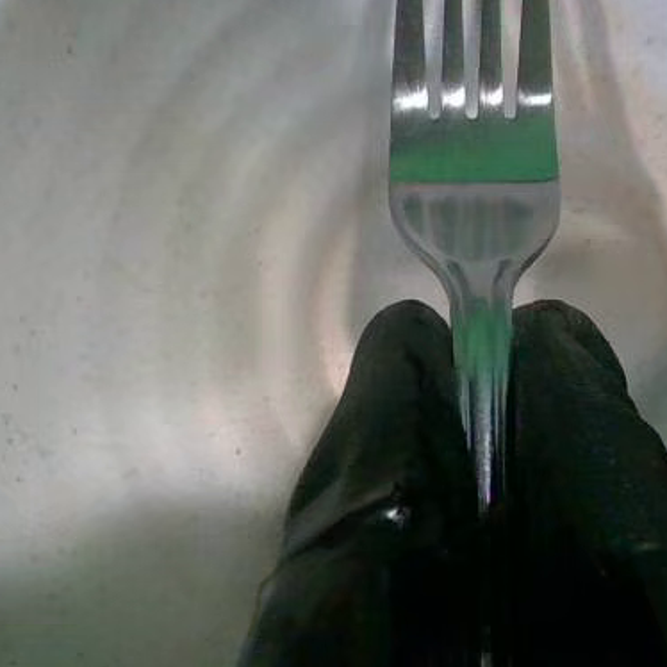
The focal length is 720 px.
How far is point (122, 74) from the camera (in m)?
0.10
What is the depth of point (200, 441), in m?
0.12
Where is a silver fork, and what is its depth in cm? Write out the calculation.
Position in the image: (473, 191)
Endpoints: (389, 189), (559, 189)
Span in the image = 559 - 389 = 170 px
Real span ≈ 2.5 cm
Depth = focal length × real span / span in the image = 720 × 2.5 / 170 = 10.6 cm
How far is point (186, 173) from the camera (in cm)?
11.1
